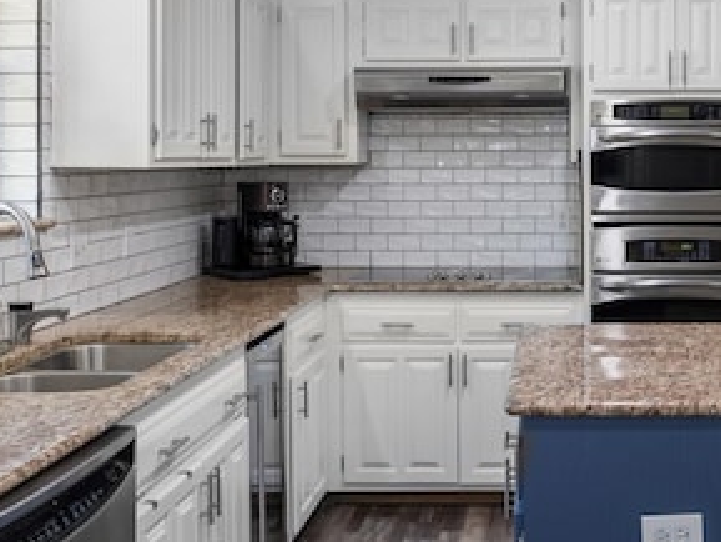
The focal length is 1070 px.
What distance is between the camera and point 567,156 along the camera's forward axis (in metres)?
4.92

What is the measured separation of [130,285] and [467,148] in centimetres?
173

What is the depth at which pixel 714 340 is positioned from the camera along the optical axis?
2813 millimetres

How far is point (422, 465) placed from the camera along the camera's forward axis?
442 centimetres

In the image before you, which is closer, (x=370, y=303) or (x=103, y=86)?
(x=103, y=86)

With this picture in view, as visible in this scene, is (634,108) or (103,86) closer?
(103,86)

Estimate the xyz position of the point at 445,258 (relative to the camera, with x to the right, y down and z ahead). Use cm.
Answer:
(40, -6, 504)

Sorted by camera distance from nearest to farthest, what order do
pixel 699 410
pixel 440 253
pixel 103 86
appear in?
pixel 699 410 → pixel 103 86 → pixel 440 253

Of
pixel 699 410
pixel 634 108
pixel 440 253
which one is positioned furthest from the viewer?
pixel 440 253

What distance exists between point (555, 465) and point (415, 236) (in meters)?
2.90

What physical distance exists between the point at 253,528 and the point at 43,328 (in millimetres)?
854

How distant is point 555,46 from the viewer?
14.8 feet

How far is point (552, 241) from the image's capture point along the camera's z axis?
496cm

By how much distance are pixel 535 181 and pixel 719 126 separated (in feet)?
3.34

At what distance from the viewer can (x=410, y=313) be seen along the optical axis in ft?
14.4

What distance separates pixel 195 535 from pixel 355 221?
2476mm

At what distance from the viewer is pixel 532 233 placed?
4979 millimetres

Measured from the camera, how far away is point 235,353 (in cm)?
318

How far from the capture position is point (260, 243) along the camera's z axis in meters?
4.77

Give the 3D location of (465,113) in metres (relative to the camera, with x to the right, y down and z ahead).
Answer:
(0.49, -0.74, 4.98)

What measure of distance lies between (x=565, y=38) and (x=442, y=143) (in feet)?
2.65

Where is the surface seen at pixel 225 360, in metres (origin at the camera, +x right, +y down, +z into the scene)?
(-0.37, 0.25, 3.09)

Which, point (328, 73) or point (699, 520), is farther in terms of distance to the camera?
point (328, 73)
